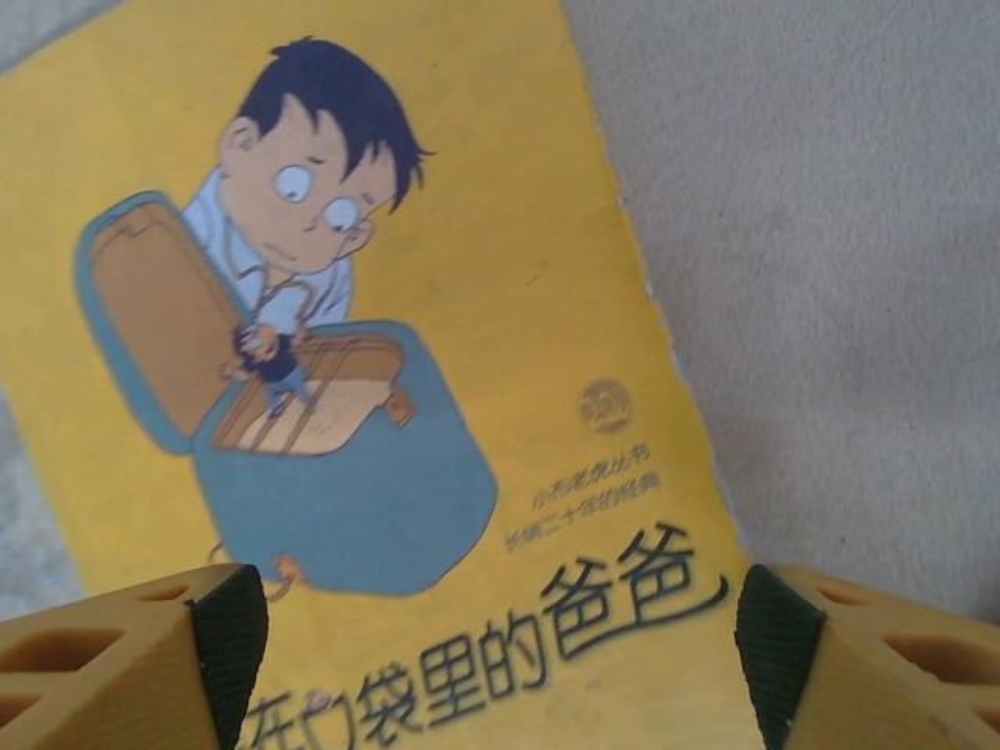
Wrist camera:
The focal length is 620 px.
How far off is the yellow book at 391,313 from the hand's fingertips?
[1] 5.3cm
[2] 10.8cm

[1]

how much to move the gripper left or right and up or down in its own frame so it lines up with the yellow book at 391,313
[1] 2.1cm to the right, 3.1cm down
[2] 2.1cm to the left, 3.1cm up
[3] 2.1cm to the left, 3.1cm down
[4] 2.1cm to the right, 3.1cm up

[2]

